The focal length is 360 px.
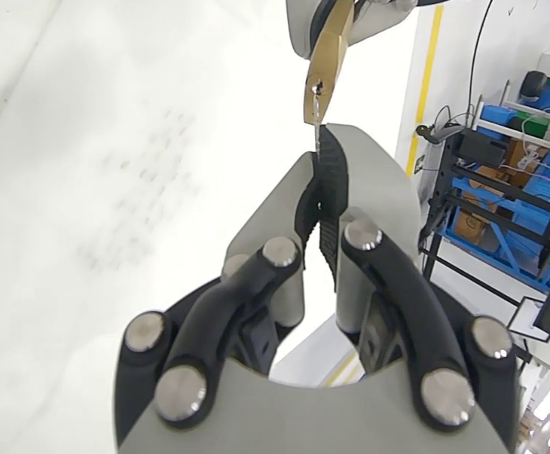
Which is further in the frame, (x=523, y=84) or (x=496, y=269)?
(x=523, y=84)

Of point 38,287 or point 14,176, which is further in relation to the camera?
point 38,287

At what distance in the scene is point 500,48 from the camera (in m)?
2.508

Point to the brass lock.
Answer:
(328,62)

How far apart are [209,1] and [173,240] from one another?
214mm

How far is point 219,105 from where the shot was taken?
30.3cm

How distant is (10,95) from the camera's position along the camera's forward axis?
20.9cm

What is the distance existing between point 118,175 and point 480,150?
2.382m

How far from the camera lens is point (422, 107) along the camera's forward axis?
205.7 cm

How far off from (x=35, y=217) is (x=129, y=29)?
0.146 meters

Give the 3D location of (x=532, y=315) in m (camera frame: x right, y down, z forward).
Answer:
(1.962, 0.693, 2.679)

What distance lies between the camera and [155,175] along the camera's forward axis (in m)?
0.301

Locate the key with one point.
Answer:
(316, 124)

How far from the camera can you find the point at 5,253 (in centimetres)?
25.9

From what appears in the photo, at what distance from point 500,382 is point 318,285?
54.0cm

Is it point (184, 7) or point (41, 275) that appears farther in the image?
point (41, 275)

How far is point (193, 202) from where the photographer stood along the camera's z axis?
342mm

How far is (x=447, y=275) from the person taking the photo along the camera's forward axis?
11.221 feet

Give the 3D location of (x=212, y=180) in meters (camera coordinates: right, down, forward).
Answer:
(-0.056, -0.044, 0.345)
